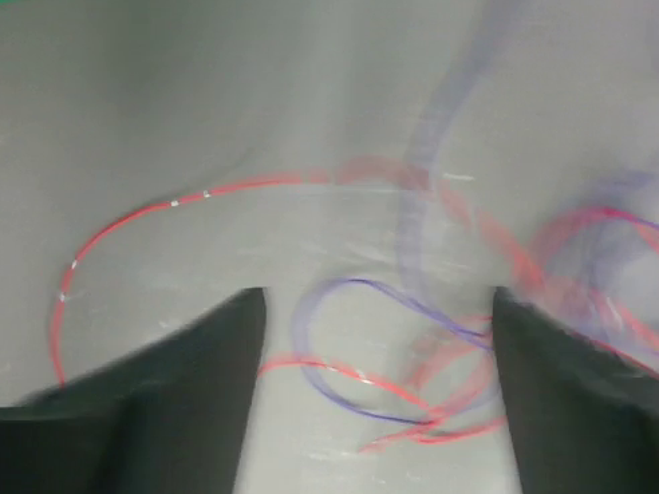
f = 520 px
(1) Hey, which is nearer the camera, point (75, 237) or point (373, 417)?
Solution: Point (75, 237).
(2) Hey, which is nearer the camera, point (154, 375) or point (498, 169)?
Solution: Point (154, 375).
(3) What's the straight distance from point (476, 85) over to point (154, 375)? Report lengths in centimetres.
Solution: About 20.9cm.
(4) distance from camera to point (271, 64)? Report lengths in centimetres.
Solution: About 22.6cm.
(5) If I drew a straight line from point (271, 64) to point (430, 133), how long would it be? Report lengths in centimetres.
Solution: About 8.0cm.
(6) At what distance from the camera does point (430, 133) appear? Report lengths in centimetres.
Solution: About 24.8cm.
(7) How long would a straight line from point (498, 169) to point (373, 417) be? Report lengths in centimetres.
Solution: About 15.3cm.
